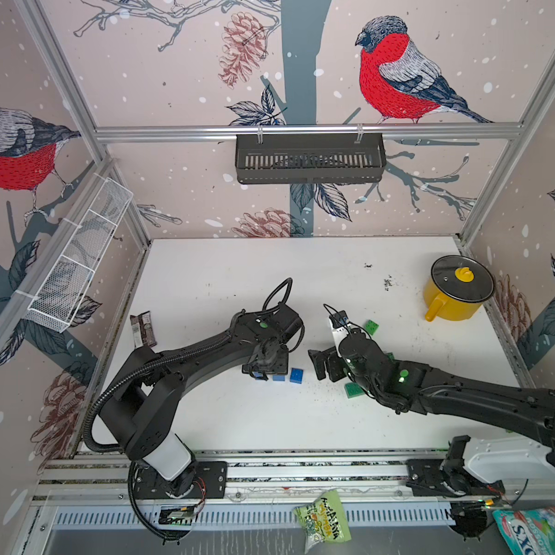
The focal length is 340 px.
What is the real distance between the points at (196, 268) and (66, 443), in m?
0.590
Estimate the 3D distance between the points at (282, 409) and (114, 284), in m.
0.727
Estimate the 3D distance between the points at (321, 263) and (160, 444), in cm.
78.5
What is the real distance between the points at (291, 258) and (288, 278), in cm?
39.5
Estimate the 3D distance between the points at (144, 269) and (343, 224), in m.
0.719
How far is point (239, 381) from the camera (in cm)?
89.5
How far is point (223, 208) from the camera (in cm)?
117.8
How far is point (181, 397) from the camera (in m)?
0.495
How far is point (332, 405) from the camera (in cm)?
85.9
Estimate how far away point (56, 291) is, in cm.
80.9
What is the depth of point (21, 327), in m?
0.720
